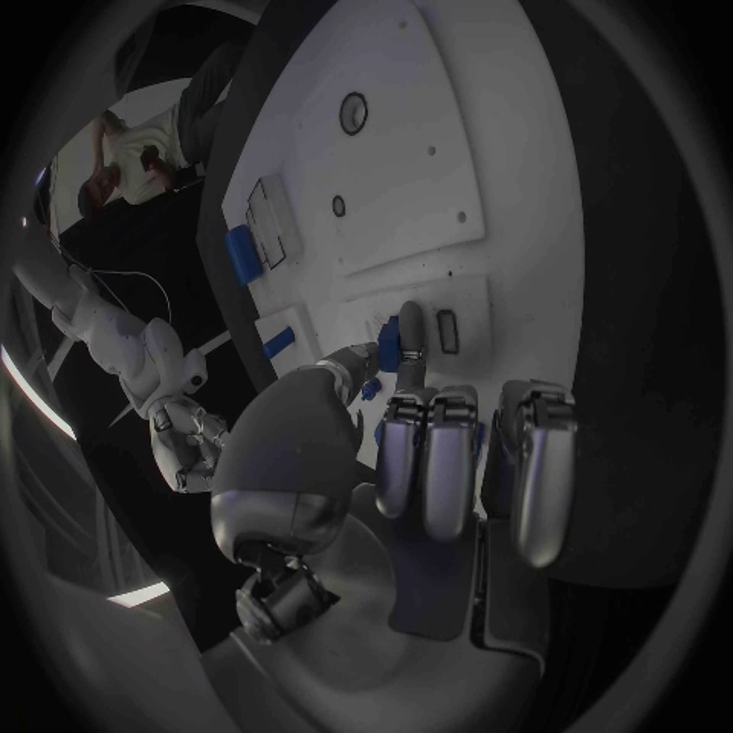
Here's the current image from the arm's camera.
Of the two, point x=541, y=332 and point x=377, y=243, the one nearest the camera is point x=541, y=332.
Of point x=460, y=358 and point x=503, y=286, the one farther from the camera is point x=460, y=358.
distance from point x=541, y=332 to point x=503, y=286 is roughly 30 millimeters
